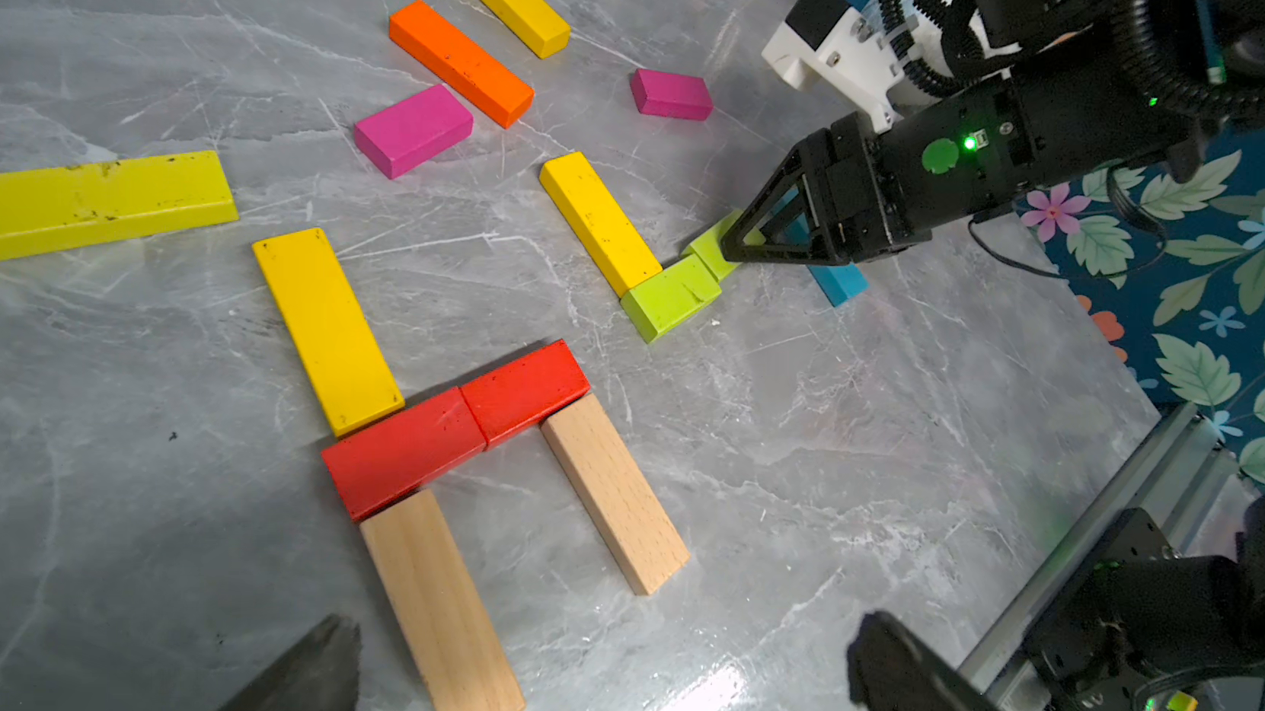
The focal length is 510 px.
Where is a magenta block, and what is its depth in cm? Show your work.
Pixel: (411, 131)
Edge pixels: (366, 155), (462, 104)
Size in pixels = √((462 − 366)² + (155 − 104)²) = 109 px
True size ≈ 6.2 cm
Depth = focal length × true size / size in pixels = 510 × 6.2 / 109 = 29.0 cm
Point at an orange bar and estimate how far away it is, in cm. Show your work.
Pixel: (422, 33)
Edge pixels: (397, 12), (523, 113)
Size in pixels = √((523 − 397)² + (113 − 12)²) = 161 px
True size ≈ 9.4 cm
Depth = focal length × true size / size in pixels = 510 × 9.4 / 161 = 29.8 cm
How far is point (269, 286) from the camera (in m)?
0.224
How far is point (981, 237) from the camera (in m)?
0.503
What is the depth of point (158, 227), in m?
0.222
